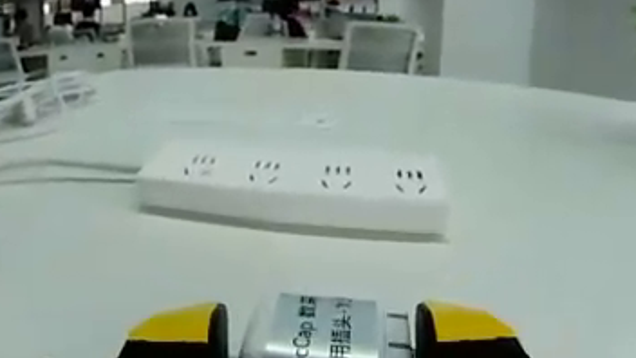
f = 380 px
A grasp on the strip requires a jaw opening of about 0.06 m.
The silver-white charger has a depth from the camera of 0.09 m.
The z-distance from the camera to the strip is 0.23 m.
